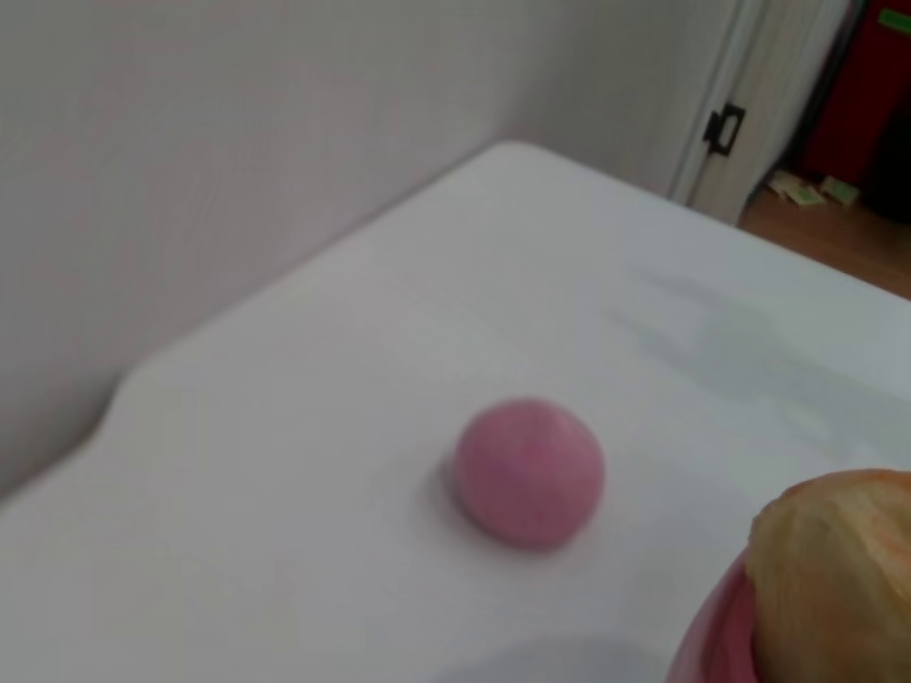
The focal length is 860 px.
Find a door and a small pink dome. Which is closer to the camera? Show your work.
Door: at (776, 84), depth: about 202.3 cm
Small pink dome: at (530, 470), depth: about 35.5 cm
Compare the depths: 35.5 < 202.3
Closer: small pink dome
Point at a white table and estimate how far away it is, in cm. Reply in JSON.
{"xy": [285, 470], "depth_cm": 38.8}
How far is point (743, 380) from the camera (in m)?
0.49
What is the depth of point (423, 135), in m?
0.58
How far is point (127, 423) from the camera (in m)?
0.40
